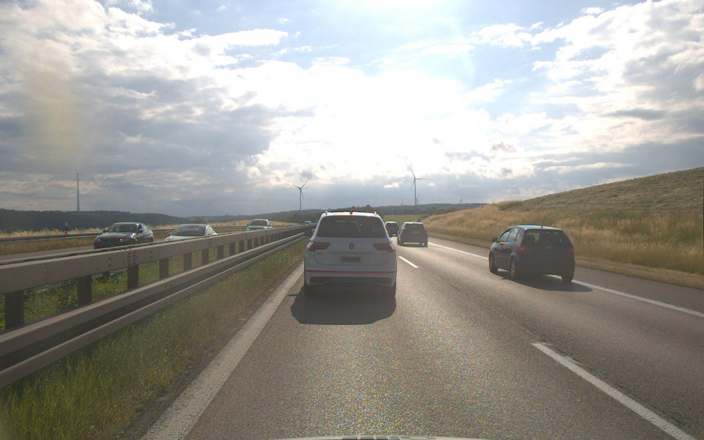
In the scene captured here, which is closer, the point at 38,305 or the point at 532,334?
the point at 38,305

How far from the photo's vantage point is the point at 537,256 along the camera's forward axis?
1522 cm

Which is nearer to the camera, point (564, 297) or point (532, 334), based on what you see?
point (532, 334)

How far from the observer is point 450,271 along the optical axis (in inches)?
708

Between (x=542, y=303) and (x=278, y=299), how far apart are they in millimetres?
5019

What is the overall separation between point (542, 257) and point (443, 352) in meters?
9.27

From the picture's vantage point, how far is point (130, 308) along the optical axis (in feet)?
20.0

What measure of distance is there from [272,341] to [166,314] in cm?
132

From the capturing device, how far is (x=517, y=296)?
12178 mm

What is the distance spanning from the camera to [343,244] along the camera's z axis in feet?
35.3

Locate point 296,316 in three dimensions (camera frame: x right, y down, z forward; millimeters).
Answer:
(-974, 1505, 9366)

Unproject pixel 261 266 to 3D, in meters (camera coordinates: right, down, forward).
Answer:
(-2.32, 1.16, 14.34)

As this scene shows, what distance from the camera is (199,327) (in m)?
7.46

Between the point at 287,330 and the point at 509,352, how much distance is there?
119 inches

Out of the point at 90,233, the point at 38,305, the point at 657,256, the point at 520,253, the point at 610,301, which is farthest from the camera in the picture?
the point at 90,233

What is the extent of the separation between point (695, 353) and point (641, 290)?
24.3 ft

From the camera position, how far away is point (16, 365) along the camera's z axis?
12.9 ft

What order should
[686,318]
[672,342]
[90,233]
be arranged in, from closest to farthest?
[672,342] → [686,318] → [90,233]

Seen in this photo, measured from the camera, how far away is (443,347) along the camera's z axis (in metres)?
7.12

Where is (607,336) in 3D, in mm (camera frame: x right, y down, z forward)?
(3386, 1551, 8020)

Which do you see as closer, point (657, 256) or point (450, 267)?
point (450, 267)

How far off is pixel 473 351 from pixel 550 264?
9.30m

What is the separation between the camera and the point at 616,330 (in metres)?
8.56
